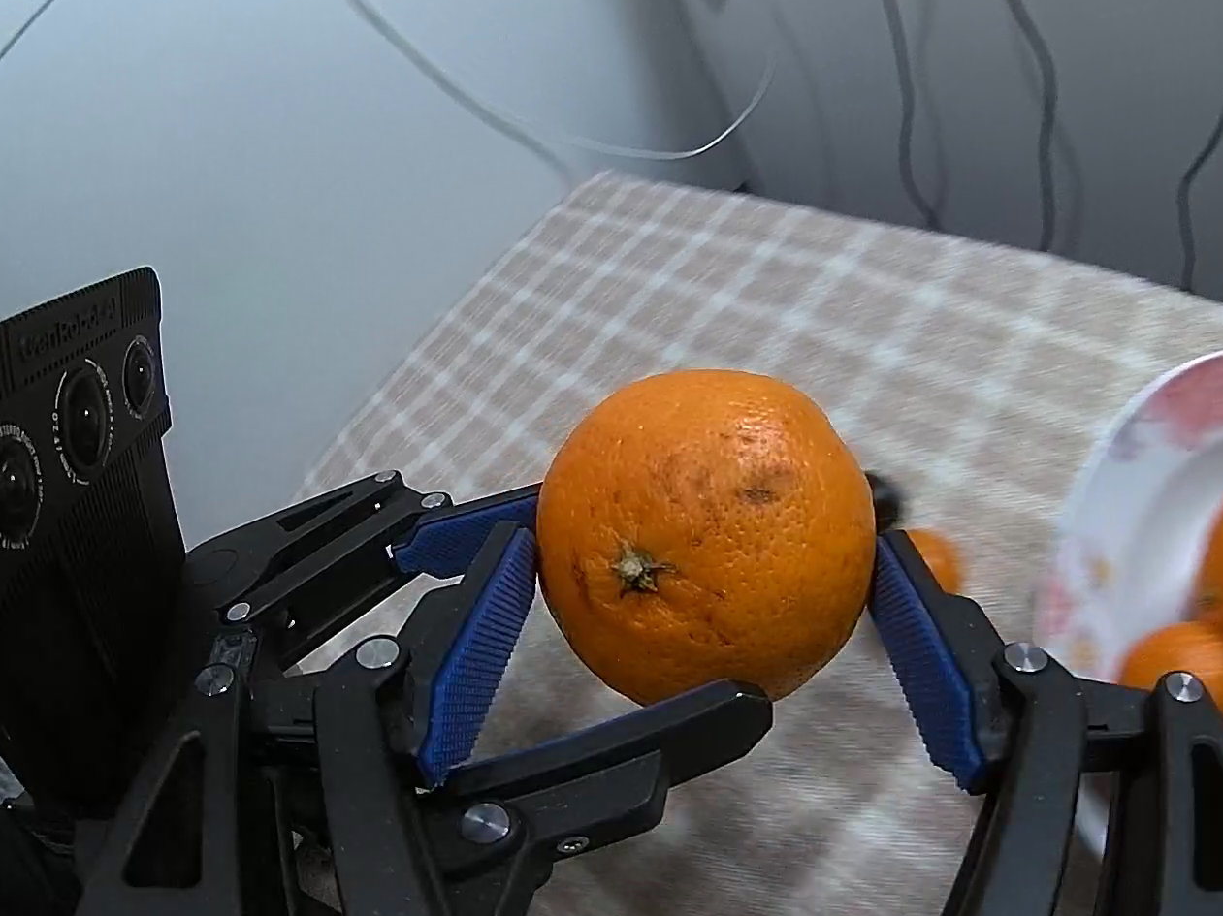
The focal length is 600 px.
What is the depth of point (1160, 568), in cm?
13.4
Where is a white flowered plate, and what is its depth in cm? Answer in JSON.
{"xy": [1156, 481], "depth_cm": 14.0}
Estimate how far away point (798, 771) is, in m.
0.15
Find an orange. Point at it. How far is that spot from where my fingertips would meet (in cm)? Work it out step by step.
Where the fingertips would meet: at (700, 546), depth ≈ 12.9 cm
Orange: at (703, 529), depth ≈ 9.7 cm
Ahead = object depth − fingertip depth = 9.7 − 12.9 = -3.2 cm
Right of the fingertips ≈ 0.0 cm
Down from the fingertips ≈ -1.2 cm
Distance = √(ahead² + right² + down²) = √((-3.2)² + 0.0² + (-1.2)²) = 3.4 cm
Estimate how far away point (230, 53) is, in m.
0.24
